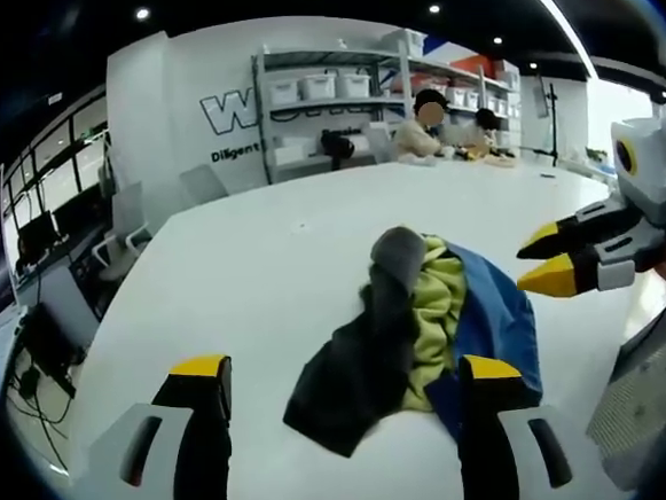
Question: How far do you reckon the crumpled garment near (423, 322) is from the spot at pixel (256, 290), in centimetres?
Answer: 24.5 cm

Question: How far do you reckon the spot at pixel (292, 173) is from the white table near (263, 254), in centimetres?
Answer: 217.1 cm

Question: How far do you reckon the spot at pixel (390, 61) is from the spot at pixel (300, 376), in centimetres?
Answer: 315.8 cm

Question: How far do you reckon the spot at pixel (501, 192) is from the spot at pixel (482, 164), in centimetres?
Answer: 58.9 cm

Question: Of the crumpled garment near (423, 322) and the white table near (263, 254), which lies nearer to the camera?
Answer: the crumpled garment

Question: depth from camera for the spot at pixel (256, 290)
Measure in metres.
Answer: 0.348 m

